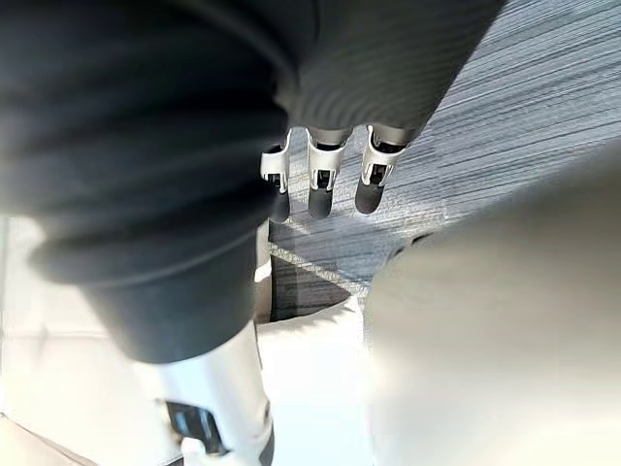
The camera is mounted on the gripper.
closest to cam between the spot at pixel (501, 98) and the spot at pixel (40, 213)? the spot at pixel (40, 213)
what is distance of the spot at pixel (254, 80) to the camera around 50 millimetres
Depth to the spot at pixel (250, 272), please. around 74 millimetres
